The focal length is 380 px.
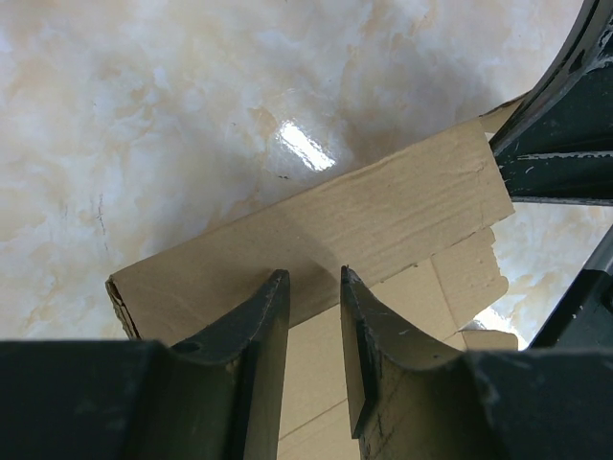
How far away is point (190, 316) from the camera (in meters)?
0.144

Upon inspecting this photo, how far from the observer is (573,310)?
319 mm

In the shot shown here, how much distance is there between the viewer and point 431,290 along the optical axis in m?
0.274

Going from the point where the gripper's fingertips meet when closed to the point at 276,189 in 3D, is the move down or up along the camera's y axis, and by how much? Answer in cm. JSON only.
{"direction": "up", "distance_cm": 4.6}

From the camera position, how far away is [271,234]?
15.2 cm

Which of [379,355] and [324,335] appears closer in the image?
[379,355]

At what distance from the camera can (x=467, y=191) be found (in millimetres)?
175

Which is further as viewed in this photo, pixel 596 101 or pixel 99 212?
pixel 99 212

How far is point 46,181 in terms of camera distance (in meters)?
0.208

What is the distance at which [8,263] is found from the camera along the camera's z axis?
0.205 metres

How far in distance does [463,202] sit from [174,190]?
0.535ft

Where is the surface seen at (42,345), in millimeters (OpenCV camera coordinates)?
(-25, 11, 34)

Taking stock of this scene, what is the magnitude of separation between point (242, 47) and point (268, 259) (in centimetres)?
15.2

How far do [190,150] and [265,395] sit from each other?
0.179m

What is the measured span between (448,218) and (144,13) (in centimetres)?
20.6

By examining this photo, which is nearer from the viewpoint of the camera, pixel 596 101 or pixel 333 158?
pixel 596 101

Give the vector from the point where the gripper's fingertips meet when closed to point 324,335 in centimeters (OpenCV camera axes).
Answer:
(0.8, 5.4, 11.0)

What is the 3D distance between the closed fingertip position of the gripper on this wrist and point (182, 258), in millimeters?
52

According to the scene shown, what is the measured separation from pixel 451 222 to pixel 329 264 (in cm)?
6.2

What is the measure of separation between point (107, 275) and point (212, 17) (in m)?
0.168

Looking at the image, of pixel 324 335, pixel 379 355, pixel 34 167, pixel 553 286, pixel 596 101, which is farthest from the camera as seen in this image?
pixel 553 286

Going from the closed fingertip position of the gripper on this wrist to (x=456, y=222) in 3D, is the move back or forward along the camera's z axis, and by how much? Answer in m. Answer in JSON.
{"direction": "forward", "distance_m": 0.024}

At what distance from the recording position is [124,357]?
0.110ft

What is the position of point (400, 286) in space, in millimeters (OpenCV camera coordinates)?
(63, 39, 263)

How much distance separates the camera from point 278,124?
0.241 metres

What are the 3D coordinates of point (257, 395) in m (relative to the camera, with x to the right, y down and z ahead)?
(-0.011, 0.032, 0.072)

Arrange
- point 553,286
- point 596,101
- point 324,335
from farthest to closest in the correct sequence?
point 553,286 > point 324,335 > point 596,101
